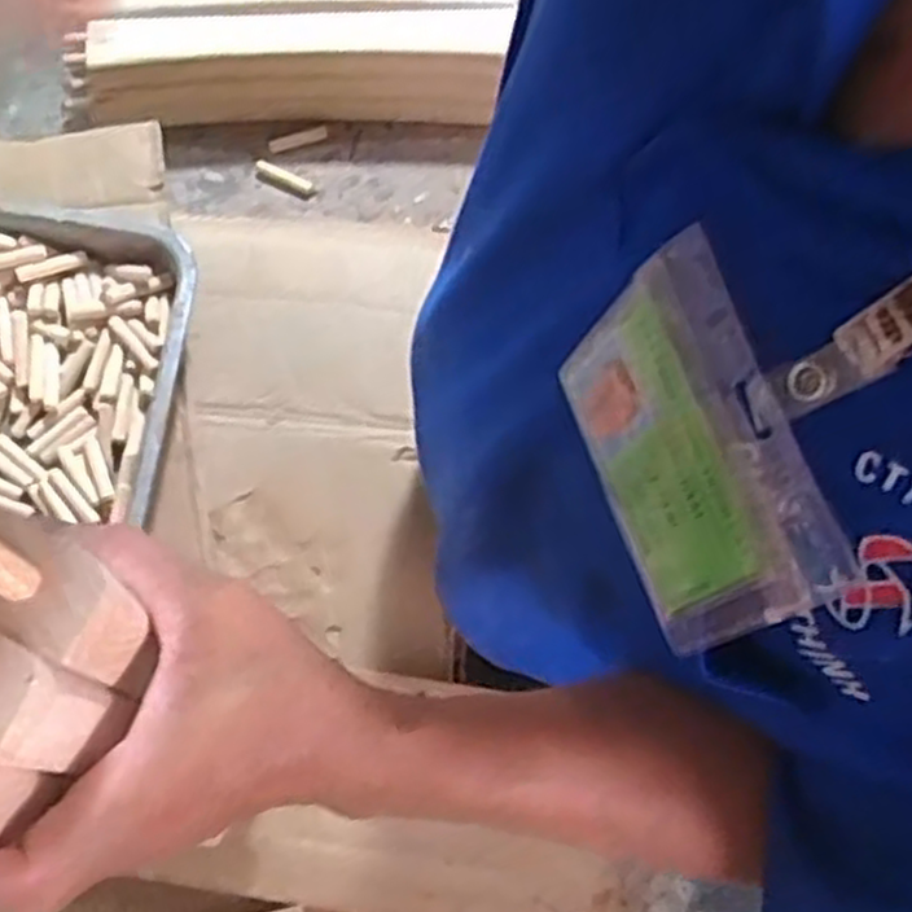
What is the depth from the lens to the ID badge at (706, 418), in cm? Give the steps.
Edge pixels: (642, 264), (805, 616)
Real size parallel to the image plane ≈ 10.9 cm
Size in the image = √((805 − 642)² + (616 − 264)²) = 388 px
Focal length ≈ 980 px
Depth = focal length × real size / size in the image = 980 × 10.9 / 388 = 27.5 cm
